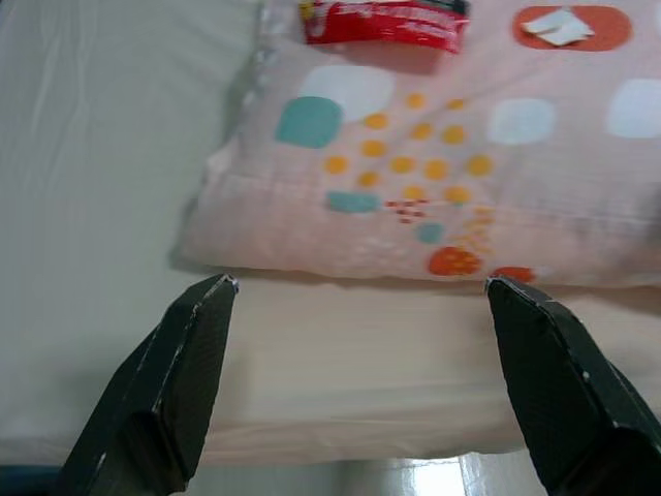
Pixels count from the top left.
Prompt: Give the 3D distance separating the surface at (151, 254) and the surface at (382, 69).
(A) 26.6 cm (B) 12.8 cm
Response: (A) 26.6 cm

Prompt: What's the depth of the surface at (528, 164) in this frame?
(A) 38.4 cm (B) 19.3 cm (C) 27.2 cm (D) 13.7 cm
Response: (C) 27.2 cm

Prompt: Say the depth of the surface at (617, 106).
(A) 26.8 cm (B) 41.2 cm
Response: (A) 26.8 cm

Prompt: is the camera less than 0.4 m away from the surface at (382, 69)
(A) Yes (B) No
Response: (A) Yes

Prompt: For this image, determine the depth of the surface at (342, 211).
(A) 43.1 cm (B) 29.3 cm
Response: (B) 29.3 cm

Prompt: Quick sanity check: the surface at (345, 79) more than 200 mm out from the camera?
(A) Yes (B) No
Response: (A) Yes

